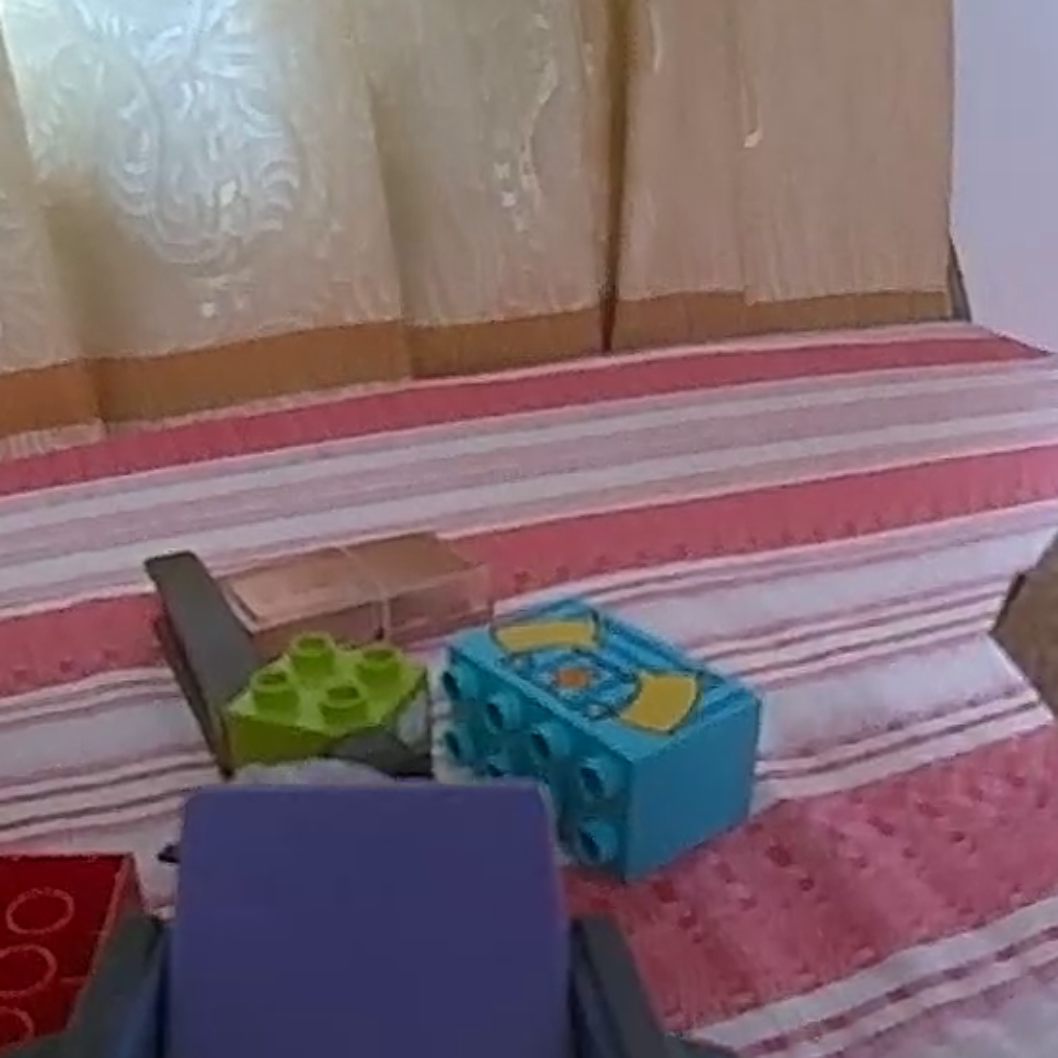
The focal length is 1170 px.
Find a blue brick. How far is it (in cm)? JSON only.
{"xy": [600, 735], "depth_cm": 22.7}
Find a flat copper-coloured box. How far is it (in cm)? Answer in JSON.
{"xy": [351, 591], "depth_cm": 32.6}
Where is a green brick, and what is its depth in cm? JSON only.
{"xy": [326, 696], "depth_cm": 23.2}
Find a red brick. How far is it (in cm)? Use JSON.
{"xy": [10, 984], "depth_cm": 19.5}
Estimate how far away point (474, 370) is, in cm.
57.7
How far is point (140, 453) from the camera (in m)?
0.49
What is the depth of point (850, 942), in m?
0.21
